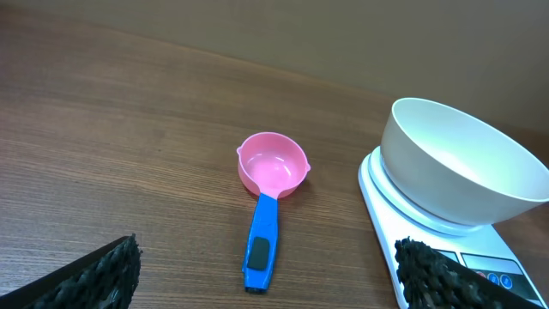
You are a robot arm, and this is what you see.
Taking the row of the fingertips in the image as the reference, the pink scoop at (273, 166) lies above it.
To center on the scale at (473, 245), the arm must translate right.
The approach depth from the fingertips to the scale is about 145 millimeters.
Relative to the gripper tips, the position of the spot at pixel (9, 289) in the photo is lower.
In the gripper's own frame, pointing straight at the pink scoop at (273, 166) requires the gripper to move down.
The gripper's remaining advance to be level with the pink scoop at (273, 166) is 209 millimeters.
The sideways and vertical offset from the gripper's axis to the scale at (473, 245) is 206 millimeters right and 137 millimeters down.
